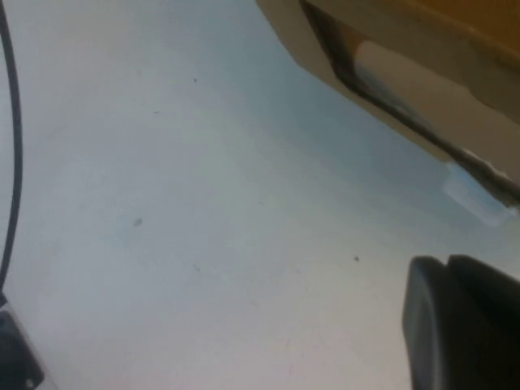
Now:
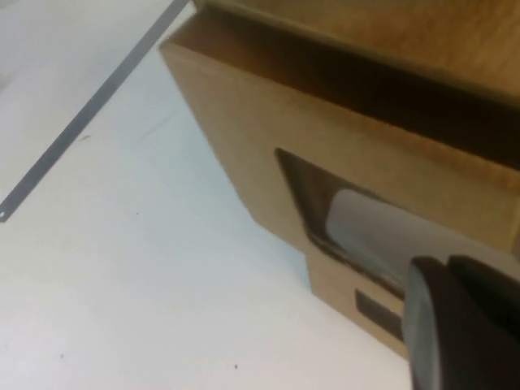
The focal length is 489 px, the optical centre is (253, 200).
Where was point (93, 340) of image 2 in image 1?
[224, 72]
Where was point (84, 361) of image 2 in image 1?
[217, 88]
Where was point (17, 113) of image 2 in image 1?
out of view
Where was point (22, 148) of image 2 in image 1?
out of view
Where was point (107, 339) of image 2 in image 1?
[237, 72]
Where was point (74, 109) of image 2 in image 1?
out of view
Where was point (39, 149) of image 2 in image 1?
out of view
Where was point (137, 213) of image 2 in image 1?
out of view
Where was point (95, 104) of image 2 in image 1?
out of view
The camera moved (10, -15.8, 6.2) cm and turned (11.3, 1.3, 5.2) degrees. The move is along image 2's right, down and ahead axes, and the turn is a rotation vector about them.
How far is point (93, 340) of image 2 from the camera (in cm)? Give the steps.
In image 1: (224, 72)
Lens distortion: small
Without the rotation = (224, 72) rotated by (-11.3, -1.3, -5.2) degrees = (207, 174)
Parallax in y = 174 - 340 = -166 px
Pixels from centre = 174 - 200 = -26 px
Depth = (focal length · move down - pixels from centre · move ahead) / parallax = (489 · (-15.8) - (-26) · 6.2) / (-166) = (-7726.2 - (-161.2)) / (-166) = -7565 / (-166) = 45.6 cm
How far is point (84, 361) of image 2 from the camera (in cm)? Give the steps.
In image 1: (217, 88)
Lens distortion: small
Without the rotation = (217, 88) rotated by (-11.3, -1.3, -5.2) degrees = (201, 190)
Parallax in y = 190 - 361 = -171 px
Pixels from centre = 190 - 200 = -10 px
Depth = (focal length · move down - pixels from centre · move ahead) / parallax = (489 · (-15.8) - (-10) · 6.2) / (-171) = (-7726.2 - (-62)) / (-171) = -7664.2 / (-171) = 44.8 cm
